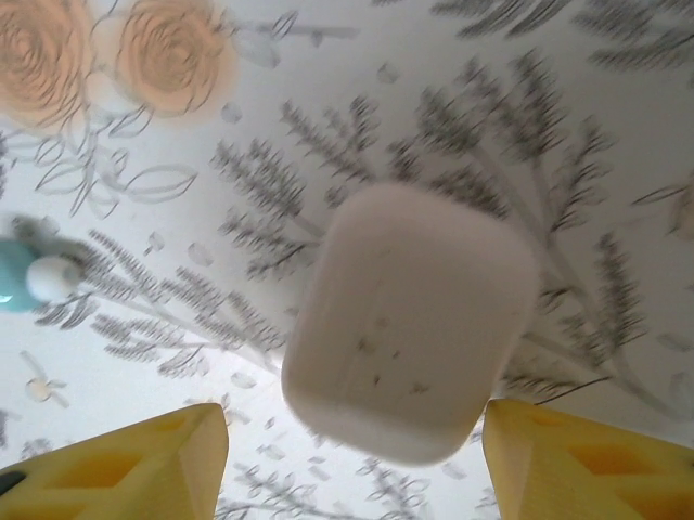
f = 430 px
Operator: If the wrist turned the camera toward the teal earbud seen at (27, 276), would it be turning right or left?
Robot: left
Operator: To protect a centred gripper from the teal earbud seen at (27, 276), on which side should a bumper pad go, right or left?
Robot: left
